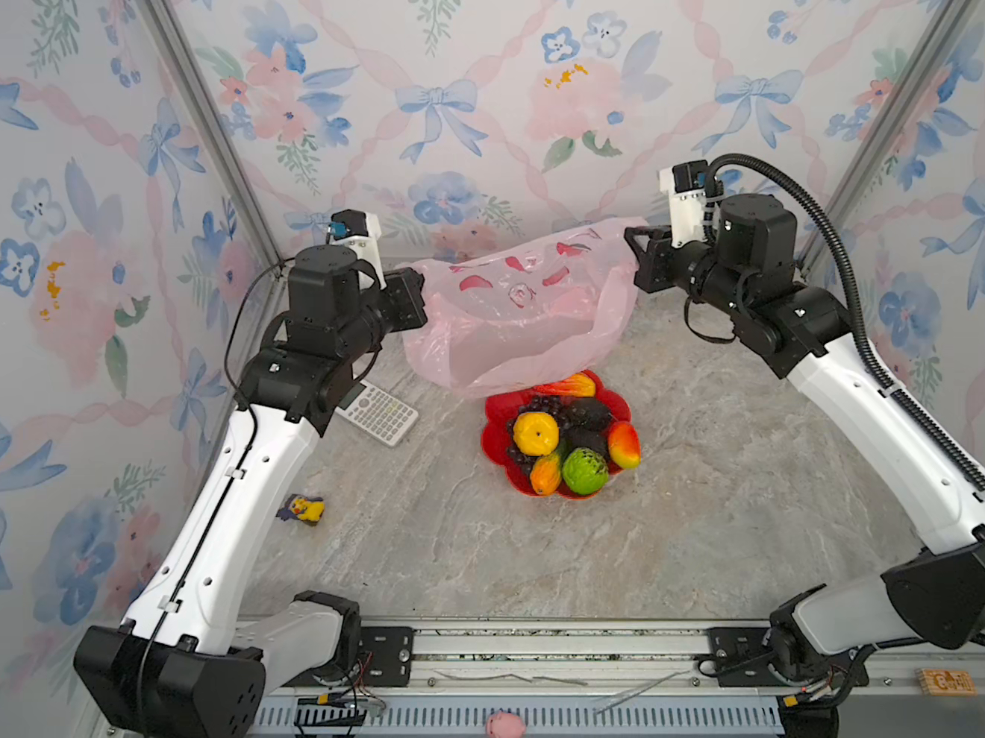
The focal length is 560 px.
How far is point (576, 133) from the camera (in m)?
1.056
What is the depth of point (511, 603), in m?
0.803
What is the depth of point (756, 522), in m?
0.881
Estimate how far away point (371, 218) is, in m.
0.639
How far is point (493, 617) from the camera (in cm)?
79.9
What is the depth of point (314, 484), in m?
0.917
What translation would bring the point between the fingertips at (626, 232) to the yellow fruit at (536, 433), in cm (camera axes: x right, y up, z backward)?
-11.2, -29.1, -13.5
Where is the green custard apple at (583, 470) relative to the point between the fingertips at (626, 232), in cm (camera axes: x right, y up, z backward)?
-4.3, -33.9, -9.8
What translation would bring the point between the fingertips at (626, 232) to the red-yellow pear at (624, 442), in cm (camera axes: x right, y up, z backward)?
2.8, -30.8, -14.9
